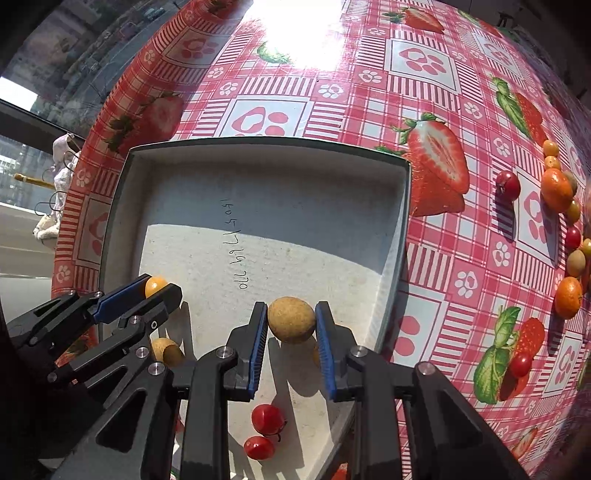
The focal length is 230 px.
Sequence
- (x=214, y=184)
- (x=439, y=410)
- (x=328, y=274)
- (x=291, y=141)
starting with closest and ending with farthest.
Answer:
(x=439, y=410) < (x=291, y=141) < (x=328, y=274) < (x=214, y=184)

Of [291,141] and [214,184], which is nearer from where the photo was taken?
[291,141]

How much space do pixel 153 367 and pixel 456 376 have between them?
18.1 centimetres

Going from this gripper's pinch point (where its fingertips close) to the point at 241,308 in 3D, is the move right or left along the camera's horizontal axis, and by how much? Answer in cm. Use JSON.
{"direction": "left", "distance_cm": 3.3}

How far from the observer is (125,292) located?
0.128 metres

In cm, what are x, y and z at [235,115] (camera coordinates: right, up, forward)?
(-4.6, 11.6, 16.5)

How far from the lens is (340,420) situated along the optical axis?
121 millimetres

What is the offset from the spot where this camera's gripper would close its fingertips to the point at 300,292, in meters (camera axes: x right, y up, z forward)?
(0.005, 0.012, 0.007)

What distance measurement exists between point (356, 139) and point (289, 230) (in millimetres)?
80

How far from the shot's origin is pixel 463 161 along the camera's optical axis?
122mm

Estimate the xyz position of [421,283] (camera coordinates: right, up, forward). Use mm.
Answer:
(82, -19, 125)

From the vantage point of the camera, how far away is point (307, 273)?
137 mm

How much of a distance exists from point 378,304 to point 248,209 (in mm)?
101

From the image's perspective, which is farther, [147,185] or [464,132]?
[147,185]

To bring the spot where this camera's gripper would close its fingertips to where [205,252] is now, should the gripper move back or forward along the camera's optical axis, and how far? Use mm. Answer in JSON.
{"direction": "forward", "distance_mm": 23}

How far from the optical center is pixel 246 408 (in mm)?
139

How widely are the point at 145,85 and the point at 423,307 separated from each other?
0.324 metres

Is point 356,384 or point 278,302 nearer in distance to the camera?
point 356,384

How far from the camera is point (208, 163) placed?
15.3cm

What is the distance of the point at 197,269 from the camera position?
15.3 centimetres

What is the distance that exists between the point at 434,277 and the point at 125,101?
1.021 ft

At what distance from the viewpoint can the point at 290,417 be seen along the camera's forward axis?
13.2cm

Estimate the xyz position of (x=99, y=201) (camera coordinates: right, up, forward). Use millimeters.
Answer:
(-187, 50, 161)

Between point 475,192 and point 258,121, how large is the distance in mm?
175

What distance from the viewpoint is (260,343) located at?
90 mm

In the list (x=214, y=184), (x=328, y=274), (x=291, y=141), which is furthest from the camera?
(x=214, y=184)

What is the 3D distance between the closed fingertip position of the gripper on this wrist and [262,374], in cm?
5.1
